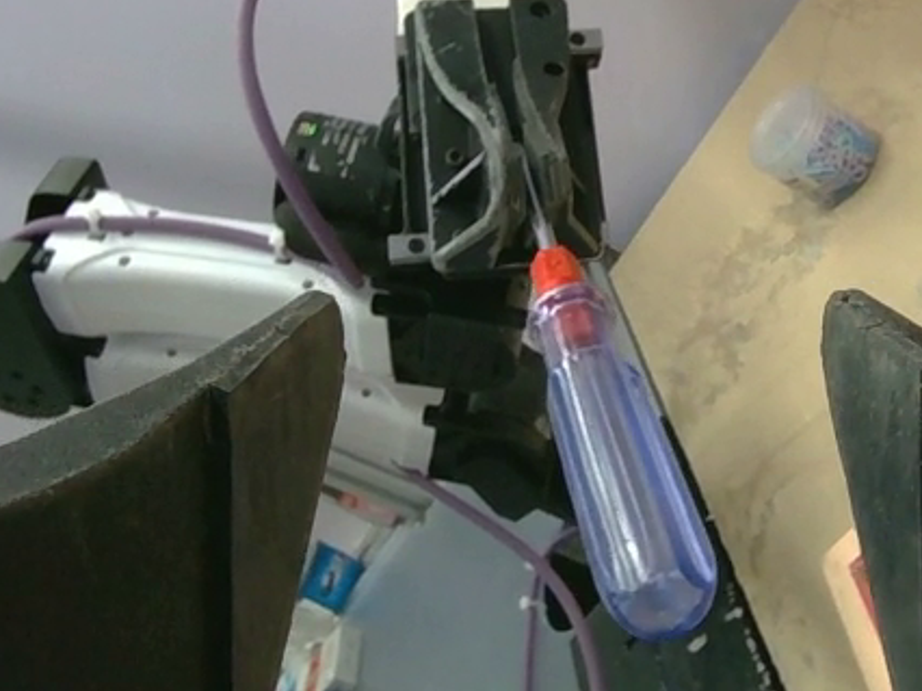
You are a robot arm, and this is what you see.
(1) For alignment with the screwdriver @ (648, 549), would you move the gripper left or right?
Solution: right
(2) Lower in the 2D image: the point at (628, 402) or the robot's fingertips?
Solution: the point at (628, 402)
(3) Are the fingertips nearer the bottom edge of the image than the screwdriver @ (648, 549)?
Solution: no
